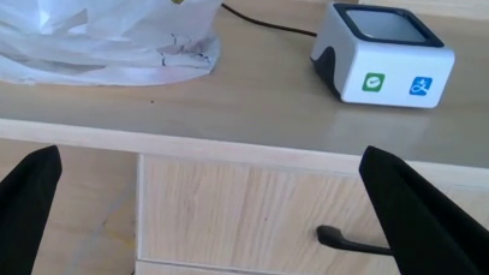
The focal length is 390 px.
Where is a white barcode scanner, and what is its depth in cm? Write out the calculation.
Pixel: (382, 53)
Opposite edges: (313, 49), (453, 64)
Size in pixels = sqrt((453 - 313)^2 + (64 - 49)^2) = 141 px
True size ≈ 13.2 cm
Distance from the camera = focal length * true size / size in pixels = 390 * 13.2 / 141 = 36.5 cm
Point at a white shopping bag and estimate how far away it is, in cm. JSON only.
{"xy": [83, 17], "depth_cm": 27.0}
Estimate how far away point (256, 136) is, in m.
0.309
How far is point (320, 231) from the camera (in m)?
0.351
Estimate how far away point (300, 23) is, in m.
0.589
